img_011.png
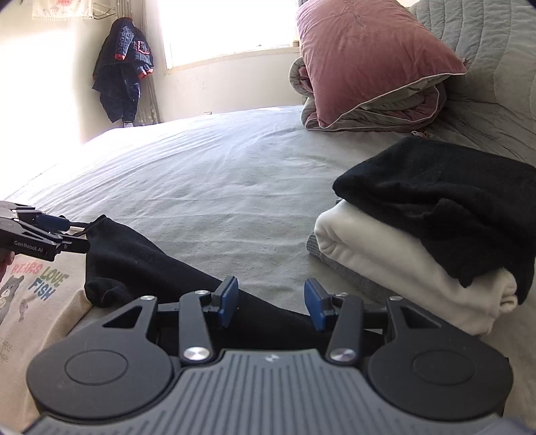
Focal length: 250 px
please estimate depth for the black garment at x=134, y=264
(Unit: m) 0.244 m
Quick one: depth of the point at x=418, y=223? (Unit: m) 0.135 m
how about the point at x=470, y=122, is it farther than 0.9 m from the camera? no
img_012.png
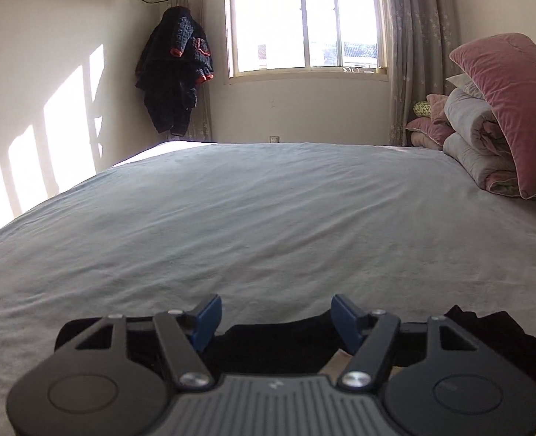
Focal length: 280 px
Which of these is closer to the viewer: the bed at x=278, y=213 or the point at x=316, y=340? the point at x=316, y=340
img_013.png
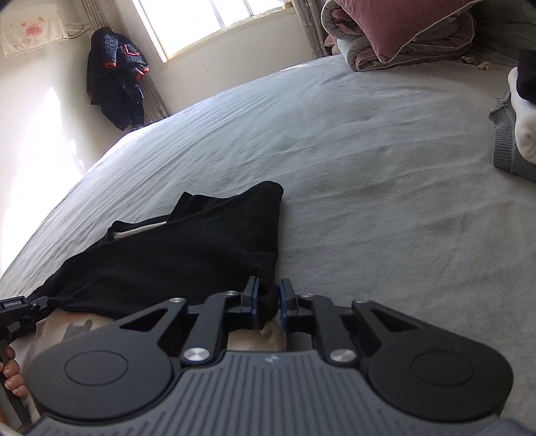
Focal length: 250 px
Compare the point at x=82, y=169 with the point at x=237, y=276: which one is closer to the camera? the point at x=237, y=276
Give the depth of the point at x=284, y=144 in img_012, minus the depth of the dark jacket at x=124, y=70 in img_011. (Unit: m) -0.451 m
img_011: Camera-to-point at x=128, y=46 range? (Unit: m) 1.687 m
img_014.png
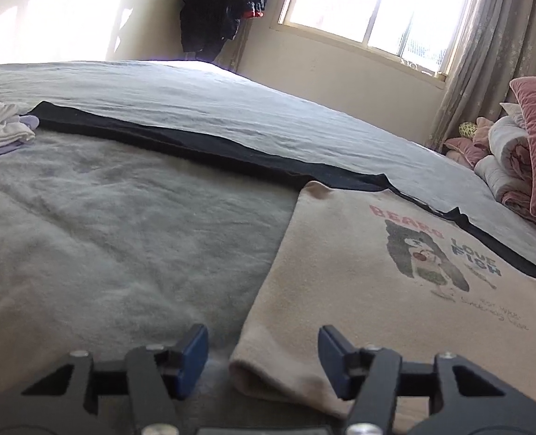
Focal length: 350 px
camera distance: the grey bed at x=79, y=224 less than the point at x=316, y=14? yes
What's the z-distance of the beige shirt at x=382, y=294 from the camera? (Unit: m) 0.249 m
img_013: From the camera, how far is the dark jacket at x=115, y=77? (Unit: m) 1.691 m
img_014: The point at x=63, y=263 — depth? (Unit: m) 0.176 m
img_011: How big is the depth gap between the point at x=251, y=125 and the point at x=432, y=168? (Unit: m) 0.735 m
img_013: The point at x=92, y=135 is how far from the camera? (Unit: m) 1.805 m
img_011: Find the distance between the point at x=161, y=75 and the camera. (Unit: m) 2.162 m
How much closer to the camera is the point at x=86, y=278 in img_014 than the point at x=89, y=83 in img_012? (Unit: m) 1.319 m
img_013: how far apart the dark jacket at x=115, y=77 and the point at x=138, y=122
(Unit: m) 0.528 m
